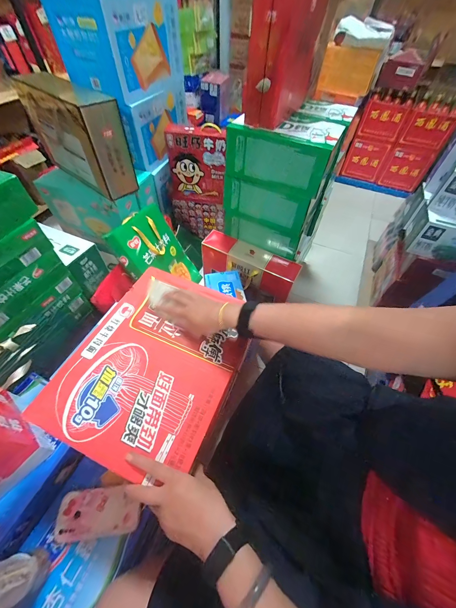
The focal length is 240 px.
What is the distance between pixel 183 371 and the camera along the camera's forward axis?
47.1 cm

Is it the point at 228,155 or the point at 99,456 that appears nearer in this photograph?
the point at 99,456

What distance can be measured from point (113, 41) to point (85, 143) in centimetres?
31.5

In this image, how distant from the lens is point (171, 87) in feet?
3.350

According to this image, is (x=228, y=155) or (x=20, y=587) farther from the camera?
(x=228, y=155)

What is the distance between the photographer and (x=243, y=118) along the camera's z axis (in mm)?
775

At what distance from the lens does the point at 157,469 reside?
1.227 feet

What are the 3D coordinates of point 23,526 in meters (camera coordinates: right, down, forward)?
(-0.413, 0.449, 0.491)

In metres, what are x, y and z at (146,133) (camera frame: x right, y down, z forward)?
(-0.330, -0.692, 0.984)

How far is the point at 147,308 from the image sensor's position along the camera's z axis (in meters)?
0.547

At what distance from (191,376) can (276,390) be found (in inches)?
9.02

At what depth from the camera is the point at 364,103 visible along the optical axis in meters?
1.650

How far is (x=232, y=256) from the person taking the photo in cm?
102.4

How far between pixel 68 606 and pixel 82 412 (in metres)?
0.364

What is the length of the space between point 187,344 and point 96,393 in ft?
0.610

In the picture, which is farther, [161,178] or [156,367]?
[161,178]

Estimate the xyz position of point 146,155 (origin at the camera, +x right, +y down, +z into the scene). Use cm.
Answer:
(-34.4, -62.7, 102.5)

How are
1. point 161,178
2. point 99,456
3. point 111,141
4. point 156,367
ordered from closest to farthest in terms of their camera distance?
point 99,456 → point 156,367 → point 111,141 → point 161,178

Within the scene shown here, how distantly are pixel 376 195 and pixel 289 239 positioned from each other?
1.526 m

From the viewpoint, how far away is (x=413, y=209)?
1.012 meters

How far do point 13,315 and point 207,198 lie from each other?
940mm

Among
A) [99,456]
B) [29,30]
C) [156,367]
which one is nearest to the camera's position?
[99,456]

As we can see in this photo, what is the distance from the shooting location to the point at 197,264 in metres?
1.326
